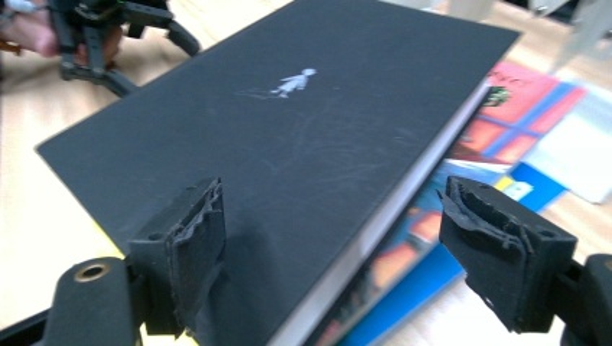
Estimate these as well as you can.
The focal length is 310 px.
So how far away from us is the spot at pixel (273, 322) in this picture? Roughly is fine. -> 86mm.
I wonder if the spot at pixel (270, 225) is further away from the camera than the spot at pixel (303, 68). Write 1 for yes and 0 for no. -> 0
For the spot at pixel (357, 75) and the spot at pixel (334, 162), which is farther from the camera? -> The spot at pixel (357, 75).
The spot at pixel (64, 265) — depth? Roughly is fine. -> 213mm.
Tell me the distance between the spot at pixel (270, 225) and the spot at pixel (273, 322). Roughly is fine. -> 34mm.
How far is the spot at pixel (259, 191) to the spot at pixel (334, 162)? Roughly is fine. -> 35mm.
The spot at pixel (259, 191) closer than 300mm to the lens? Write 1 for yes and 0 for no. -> 1
